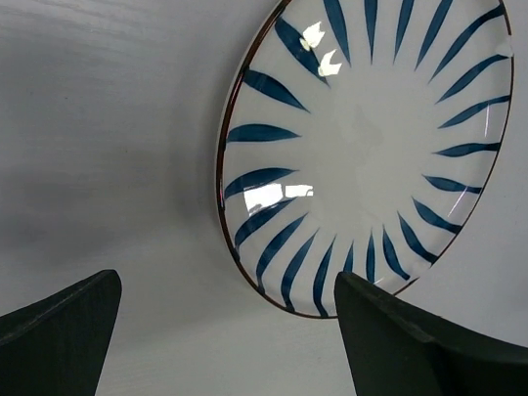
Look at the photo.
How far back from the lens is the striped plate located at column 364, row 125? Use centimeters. 20.7
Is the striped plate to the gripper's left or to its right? right
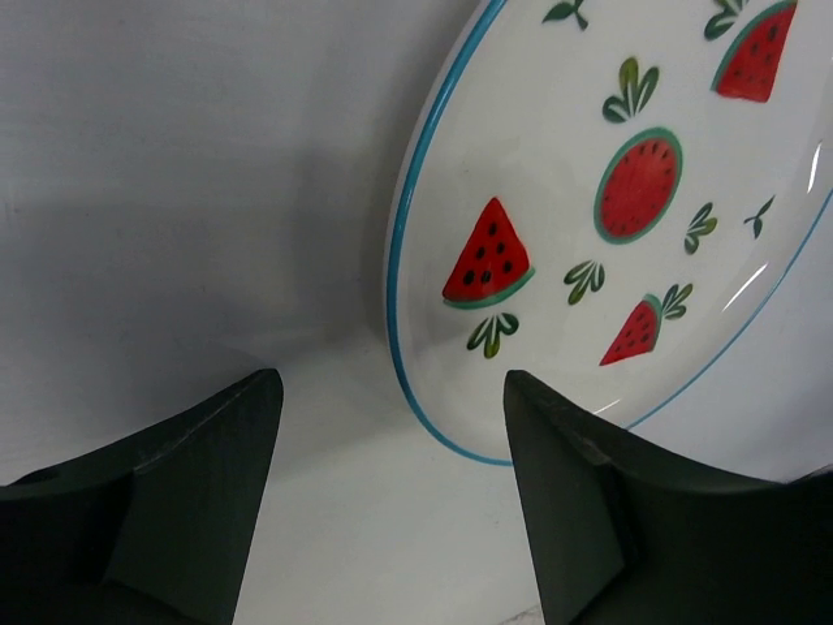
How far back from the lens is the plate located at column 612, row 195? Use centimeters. 16.9
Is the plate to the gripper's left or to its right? right
